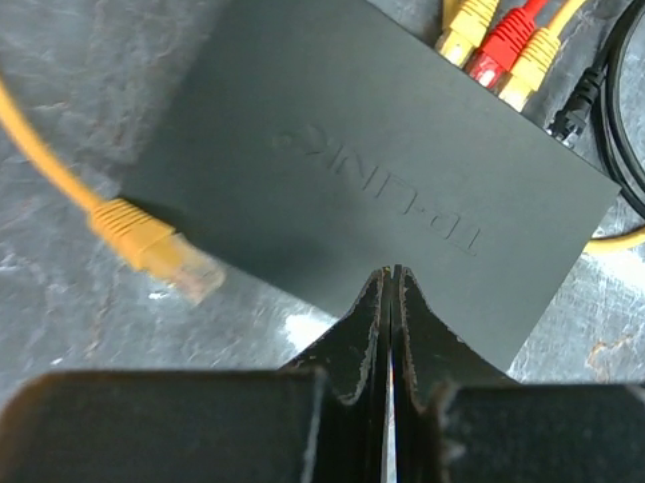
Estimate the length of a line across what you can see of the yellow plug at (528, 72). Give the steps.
Actual size ≈ 3.1 cm
Edge pixels: (508, 103), (553, 34)
Apparent size = √((553 - 508)² + (103 - 34)²) = 82 px
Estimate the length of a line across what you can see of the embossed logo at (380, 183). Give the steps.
Actual size ≈ 8.0 cm
Edge pixels: (288, 132), (479, 238)
Apparent size = √((479 - 288)² + (238 - 132)²) = 218 px
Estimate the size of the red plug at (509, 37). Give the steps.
Actual size ≈ 3.1 cm
Edge pixels: (478, 81), (527, 13)
Apparent size = √((527 - 478)² + (81 - 13)²) = 84 px
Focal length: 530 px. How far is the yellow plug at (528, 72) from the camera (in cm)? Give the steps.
Depth = focal length × actual size / apparent size = 530 × 3.1 / 82 = 20.0 cm
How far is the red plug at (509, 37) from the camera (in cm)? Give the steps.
Depth = focal length × actual size / apparent size = 530 × 3.1 / 84 = 19.6 cm
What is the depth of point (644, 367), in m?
0.273
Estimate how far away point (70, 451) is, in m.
0.030
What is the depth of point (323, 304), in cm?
18.5
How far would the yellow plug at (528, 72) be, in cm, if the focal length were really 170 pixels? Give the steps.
Depth = focal length × actual size / apparent size = 170 × 3.1 / 82 = 6.4 cm
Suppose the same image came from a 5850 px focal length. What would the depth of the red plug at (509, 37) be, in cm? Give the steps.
Depth = focal length × actual size / apparent size = 5850 × 3.1 / 84 = 215.9 cm
